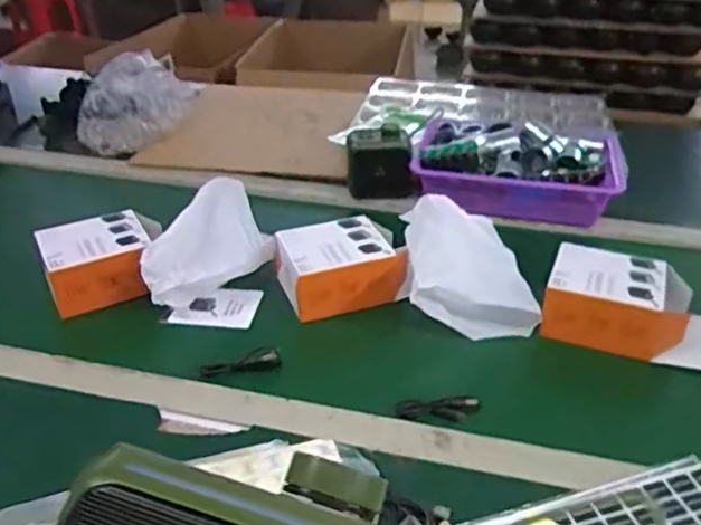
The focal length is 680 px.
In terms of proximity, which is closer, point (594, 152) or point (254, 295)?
point (254, 295)

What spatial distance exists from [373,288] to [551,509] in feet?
1.038

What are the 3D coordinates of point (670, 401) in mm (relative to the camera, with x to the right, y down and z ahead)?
(339, 147, 710)

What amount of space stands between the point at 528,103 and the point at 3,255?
941 mm

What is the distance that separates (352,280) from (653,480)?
0.345 m

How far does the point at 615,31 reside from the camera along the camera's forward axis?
90.17 inches

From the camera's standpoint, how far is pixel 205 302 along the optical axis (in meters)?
0.763

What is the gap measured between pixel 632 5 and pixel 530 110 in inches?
50.53

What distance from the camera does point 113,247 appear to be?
2.513 ft

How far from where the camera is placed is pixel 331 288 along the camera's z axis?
72.1 centimetres

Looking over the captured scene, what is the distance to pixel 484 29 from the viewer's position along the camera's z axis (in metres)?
2.445

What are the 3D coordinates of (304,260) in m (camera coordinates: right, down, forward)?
(-0.049, -0.002, 0.726)

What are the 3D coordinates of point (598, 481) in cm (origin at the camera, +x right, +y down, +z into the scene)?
(19.5, 17.2, 52.6)

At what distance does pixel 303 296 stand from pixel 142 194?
1.510 ft

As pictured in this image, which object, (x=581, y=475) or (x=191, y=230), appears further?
(x=191, y=230)

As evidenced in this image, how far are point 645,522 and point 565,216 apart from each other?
0.467m

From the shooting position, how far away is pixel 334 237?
774 millimetres

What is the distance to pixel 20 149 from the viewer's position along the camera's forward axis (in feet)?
3.772

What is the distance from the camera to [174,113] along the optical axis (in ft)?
3.727

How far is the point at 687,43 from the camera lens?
7.630 ft

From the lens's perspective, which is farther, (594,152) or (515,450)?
(594,152)

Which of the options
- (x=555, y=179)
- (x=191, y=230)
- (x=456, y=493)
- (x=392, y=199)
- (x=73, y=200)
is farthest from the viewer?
(x=73, y=200)

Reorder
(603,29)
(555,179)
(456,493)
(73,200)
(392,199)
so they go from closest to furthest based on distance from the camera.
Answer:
(456,493) → (555,179) → (392,199) → (73,200) → (603,29)
